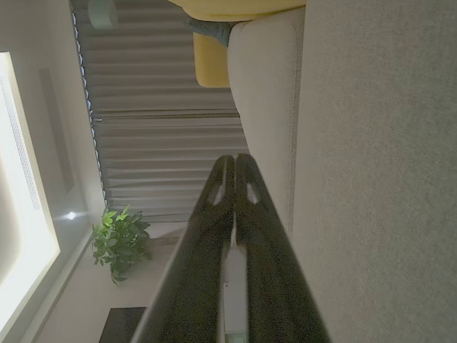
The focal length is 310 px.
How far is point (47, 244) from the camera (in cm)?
349.1
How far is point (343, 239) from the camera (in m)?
0.272
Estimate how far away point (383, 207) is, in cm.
20.9
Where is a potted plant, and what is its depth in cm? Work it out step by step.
Position in the image: (120, 235)
Opposite edges: (94, 261), (144, 221)
Size in pixels = √((144 − 94)² + (261 − 221)²) = 64 px
Physical size ≈ 73.6 cm
Depth = focal length × physical size ÷ size in pixels = 310 × 73.6 ÷ 64 = 356.5 cm
